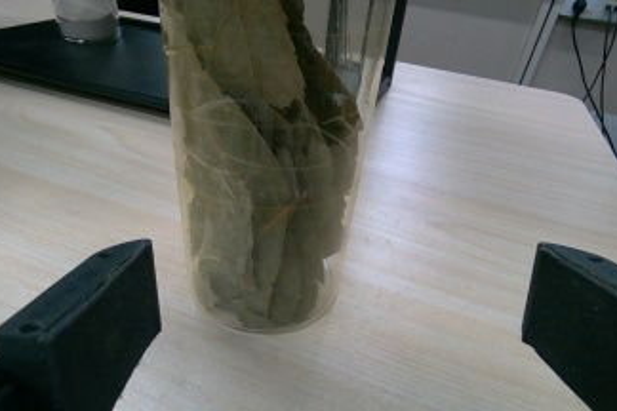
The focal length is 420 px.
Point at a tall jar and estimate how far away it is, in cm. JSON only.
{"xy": [277, 61], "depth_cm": 10.6}
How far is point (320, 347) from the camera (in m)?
0.16
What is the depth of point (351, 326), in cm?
16.7
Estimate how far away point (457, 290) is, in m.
0.19
